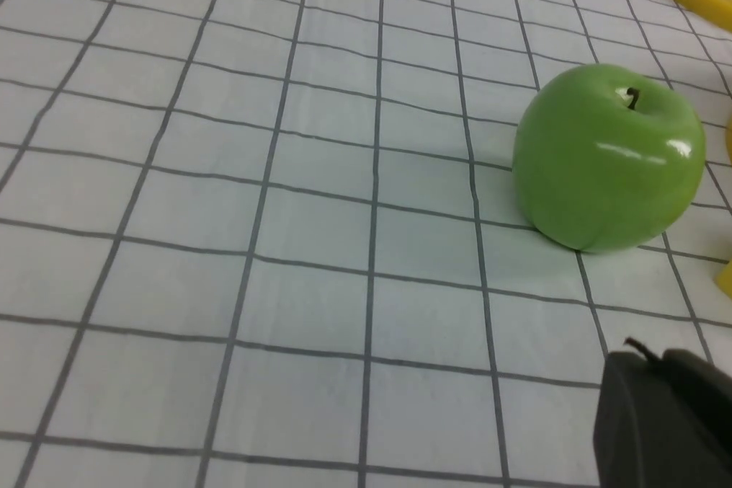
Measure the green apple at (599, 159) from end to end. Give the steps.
Actual size ≈ 7.7 cm
Edges: (518, 125), (692, 198)
Size in pixels = sqrt((692 - 518)^2 + (198 - 125)^2) = 189 px
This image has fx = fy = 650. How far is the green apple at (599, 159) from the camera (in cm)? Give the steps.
Depth = focal length * actual size / size in pixels = 650 * 7.7 / 189 = 26.5 cm
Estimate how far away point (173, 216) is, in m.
0.26
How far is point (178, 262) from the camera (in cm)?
24.4
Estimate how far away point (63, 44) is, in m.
0.31
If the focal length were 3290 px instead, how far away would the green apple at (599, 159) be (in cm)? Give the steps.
Depth = focal length * actual size / size in pixels = 3290 * 7.7 / 189 = 134.0 cm
